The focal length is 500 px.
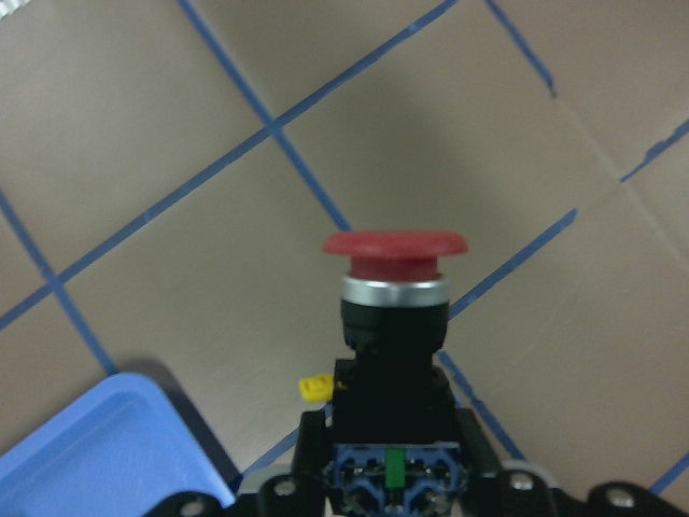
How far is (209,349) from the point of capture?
45.0cm

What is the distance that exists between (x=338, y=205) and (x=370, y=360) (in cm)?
34.5

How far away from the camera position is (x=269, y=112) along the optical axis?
0.47 metres

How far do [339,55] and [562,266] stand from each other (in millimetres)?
293

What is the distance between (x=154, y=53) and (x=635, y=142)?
0.47 meters

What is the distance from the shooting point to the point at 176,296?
453 millimetres

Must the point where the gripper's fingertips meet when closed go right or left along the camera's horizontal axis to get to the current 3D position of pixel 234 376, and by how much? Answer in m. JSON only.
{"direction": "left", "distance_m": 0.114}

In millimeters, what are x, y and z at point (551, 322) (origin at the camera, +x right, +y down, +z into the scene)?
(190, 58, 464)

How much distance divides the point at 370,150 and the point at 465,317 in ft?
0.59

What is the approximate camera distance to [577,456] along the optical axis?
45.2 cm

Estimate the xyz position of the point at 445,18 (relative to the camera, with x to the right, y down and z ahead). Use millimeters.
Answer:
(96, -238, 492)

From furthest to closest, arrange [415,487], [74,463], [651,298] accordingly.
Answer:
[651,298]
[74,463]
[415,487]

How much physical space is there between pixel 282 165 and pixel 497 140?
0.21 metres

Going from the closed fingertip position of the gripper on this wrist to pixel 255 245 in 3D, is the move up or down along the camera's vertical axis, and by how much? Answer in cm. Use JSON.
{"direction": "up", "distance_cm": 7.2}

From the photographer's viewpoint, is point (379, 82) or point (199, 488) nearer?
point (199, 488)

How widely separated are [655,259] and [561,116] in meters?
0.16

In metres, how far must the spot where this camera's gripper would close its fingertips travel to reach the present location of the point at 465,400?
0.32

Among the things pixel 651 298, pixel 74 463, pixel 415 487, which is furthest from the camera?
pixel 651 298

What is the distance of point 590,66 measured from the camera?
1.616ft

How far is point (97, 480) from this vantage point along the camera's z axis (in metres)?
0.43

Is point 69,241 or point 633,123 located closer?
point 69,241

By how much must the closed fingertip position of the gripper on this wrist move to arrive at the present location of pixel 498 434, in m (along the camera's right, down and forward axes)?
(0.124, 0.100, 0.291)

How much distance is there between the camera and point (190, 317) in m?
0.45

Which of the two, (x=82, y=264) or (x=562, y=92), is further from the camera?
(x=562, y=92)

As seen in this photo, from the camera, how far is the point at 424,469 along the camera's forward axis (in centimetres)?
12.9

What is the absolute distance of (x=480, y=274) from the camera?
1.531 ft

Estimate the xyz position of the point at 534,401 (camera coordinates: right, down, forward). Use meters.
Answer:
(0.171, 0.128, 0.455)
